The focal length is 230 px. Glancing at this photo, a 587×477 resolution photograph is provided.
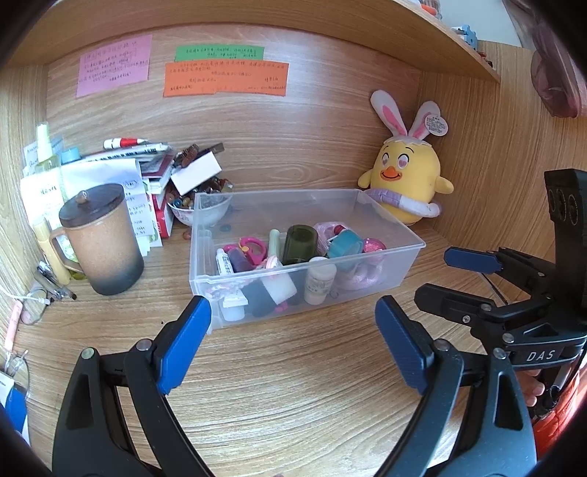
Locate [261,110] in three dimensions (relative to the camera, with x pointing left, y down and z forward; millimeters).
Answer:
(55, -218, 341)

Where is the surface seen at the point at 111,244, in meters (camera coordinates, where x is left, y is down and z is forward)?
(0.192, 0.008, 0.181)

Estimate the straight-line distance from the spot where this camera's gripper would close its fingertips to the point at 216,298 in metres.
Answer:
0.079

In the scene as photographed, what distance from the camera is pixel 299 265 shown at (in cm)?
18.7

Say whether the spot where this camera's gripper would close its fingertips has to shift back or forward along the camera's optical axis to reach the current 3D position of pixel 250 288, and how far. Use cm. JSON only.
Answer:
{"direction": "forward", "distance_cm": 5.0}

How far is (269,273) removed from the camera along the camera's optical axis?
0.176m

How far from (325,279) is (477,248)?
1.138 feet

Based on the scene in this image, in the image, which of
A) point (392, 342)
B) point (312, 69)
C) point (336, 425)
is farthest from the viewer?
point (312, 69)

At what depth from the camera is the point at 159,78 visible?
24.4 centimetres

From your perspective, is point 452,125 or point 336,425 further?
point 452,125

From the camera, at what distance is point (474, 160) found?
1.011 ft

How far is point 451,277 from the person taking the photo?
0.999 ft

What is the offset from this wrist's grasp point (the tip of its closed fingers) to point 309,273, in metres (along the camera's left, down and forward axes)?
(-0.014, -0.004, 0.063)

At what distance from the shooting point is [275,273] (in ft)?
0.585

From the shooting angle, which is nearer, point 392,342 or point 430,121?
point 392,342

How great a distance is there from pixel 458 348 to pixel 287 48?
509mm

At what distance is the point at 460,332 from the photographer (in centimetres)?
21.3

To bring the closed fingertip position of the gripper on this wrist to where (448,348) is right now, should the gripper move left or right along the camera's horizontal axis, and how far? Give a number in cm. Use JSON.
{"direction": "right", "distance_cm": 5.3}

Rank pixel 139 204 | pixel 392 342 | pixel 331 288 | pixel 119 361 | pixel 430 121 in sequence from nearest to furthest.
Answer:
1. pixel 119 361
2. pixel 392 342
3. pixel 331 288
4. pixel 139 204
5. pixel 430 121

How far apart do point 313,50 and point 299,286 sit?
38.8 centimetres

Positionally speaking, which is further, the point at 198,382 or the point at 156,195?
the point at 156,195

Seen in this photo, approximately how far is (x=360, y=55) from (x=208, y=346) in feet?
1.711

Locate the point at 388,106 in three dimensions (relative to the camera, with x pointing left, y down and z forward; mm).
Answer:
(-190, -264, 369)

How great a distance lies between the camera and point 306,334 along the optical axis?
212mm

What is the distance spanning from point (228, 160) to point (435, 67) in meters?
0.465

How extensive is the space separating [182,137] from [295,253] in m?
0.272

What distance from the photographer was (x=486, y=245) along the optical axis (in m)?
0.309
